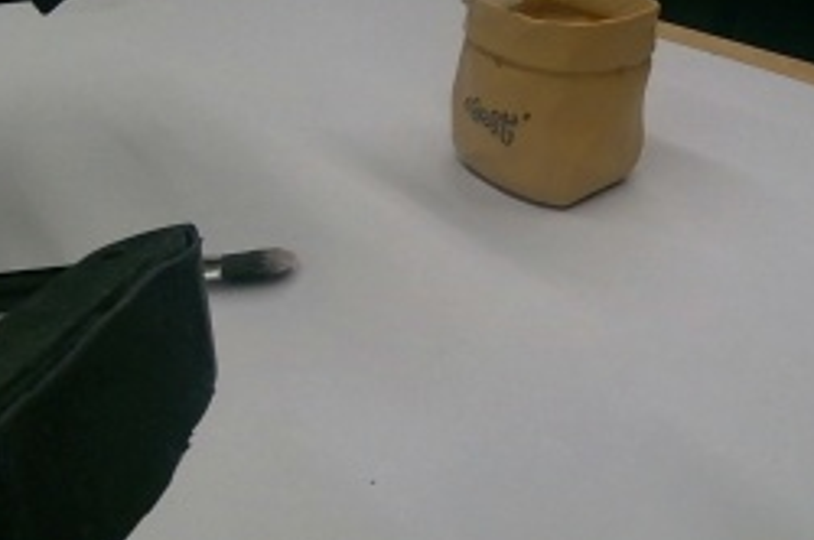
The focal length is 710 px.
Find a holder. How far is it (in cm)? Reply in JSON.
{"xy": [551, 86], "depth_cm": 26.6}
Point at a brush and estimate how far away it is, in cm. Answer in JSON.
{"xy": [242, 268], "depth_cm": 24.2}
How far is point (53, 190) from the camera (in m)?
0.294
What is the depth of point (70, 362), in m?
0.061
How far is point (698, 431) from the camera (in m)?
0.195
